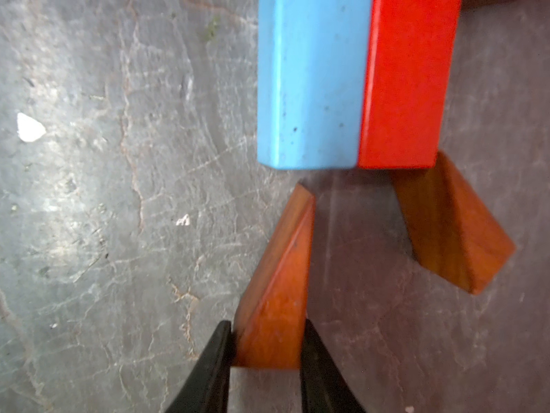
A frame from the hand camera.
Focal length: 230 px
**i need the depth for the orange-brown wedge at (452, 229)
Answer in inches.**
Close to 3.9 inches.

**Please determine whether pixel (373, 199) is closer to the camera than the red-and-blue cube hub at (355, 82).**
no

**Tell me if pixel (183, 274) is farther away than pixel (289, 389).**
no

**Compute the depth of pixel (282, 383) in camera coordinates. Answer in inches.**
The depth is 5.0 inches.

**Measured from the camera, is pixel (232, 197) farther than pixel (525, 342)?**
no

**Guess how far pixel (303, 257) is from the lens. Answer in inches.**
I'd estimate 3.2 inches.

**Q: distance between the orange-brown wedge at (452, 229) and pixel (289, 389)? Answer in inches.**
It's about 4.3 inches.

